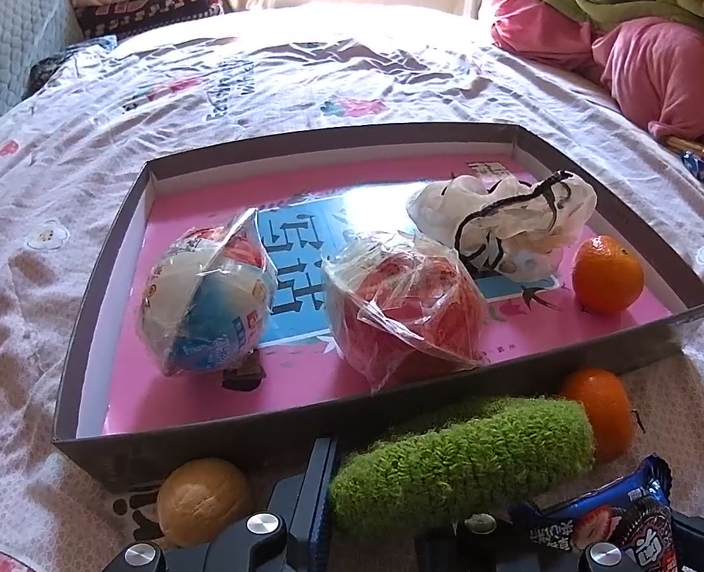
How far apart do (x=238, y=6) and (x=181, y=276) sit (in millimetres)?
2518

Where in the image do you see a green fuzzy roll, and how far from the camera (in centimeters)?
[462,461], 7.0 centimeters

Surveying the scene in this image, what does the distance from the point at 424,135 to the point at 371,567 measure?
0.973 ft

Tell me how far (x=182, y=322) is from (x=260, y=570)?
8.2 centimetres

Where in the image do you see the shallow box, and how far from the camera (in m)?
[317,422], 0.121 m

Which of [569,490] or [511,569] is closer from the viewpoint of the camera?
[511,569]

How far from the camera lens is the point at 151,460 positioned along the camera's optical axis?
118mm

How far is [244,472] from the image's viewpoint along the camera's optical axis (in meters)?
0.130

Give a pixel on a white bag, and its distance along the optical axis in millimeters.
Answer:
[508,211], 145 millimeters

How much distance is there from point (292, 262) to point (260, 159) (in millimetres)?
118

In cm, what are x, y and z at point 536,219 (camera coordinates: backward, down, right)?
(-14.5, -2.7, 7.0)

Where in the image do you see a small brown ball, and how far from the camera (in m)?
[200,497], 0.104 m

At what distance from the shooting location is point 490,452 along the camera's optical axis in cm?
7.0

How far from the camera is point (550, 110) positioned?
460 millimetres

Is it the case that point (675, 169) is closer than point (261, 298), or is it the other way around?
point (261, 298)

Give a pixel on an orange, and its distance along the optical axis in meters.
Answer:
(607, 276), 0.170 meters

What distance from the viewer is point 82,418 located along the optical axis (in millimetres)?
126

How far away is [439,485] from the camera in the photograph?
69mm

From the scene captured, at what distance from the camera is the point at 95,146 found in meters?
0.349

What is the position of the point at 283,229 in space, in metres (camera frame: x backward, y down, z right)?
(-0.241, -0.034, -0.041)

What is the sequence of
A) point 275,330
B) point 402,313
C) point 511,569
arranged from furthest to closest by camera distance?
point 275,330 → point 402,313 → point 511,569

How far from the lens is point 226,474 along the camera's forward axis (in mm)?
114
